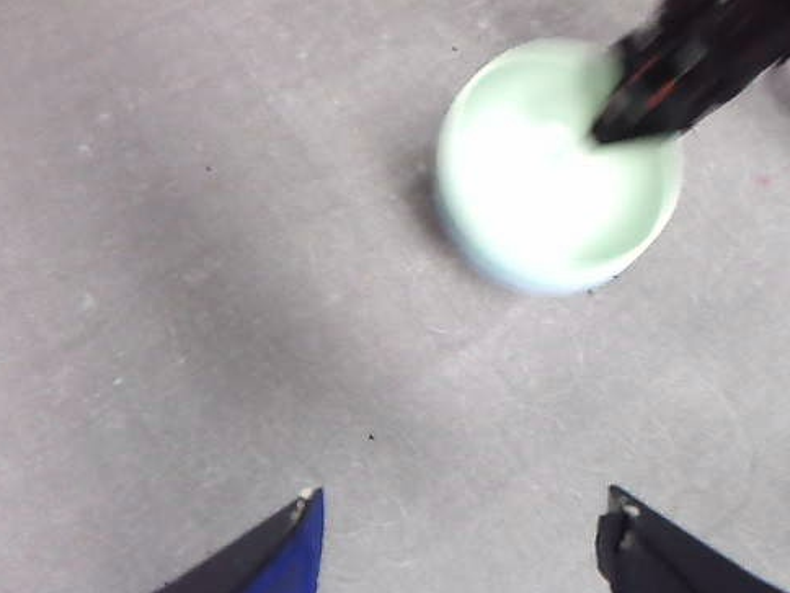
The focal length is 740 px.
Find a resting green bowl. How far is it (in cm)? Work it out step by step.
Location: (547, 208)
Edges: (475, 77), (626, 265)
Size in the image = √((626 − 475)² + (265 − 77)²) = 241 px
Real size ≈ 15.1 cm
Depth = focal length × real size ÷ size in the image = 740 × 15.1 ÷ 241 = 46.4 cm
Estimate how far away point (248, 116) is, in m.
0.573
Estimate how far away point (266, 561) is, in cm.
10.1
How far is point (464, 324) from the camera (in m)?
0.520
